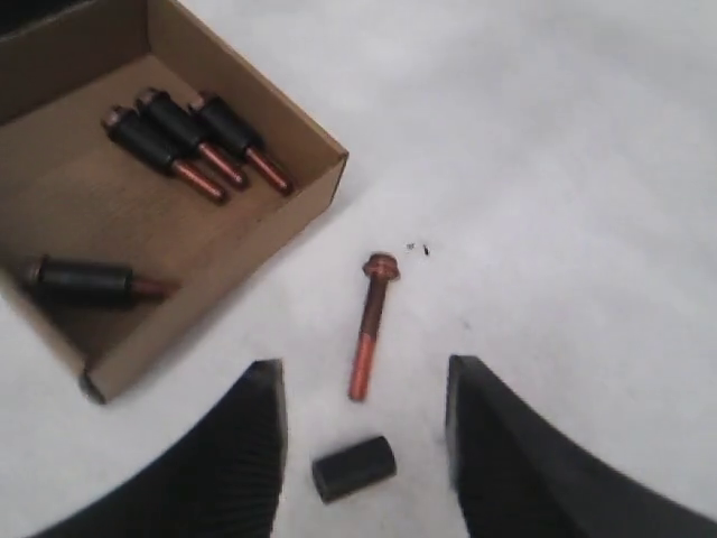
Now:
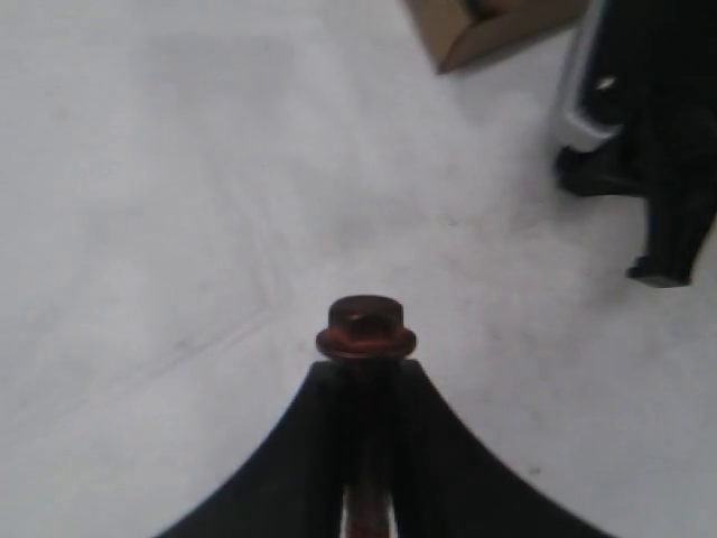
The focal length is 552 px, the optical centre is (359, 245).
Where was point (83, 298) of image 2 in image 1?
out of view
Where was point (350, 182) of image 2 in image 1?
out of view
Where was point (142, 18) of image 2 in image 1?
out of view
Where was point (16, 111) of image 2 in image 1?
out of view
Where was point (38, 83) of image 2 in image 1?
out of view
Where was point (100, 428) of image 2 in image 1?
out of view
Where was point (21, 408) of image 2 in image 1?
out of view
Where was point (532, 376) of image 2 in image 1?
out of view
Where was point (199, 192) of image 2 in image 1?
out of view
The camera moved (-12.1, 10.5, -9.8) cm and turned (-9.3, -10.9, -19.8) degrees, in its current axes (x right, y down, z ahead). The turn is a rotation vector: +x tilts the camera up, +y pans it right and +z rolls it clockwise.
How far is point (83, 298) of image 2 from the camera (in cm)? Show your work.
In image 1: out of view, so can't triangulate
Depth by eye ≈ 30.0 cm
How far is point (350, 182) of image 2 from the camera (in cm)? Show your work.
In image 1: out of view, so can't triangulate
Depth by eye ≈ 33.6 cm
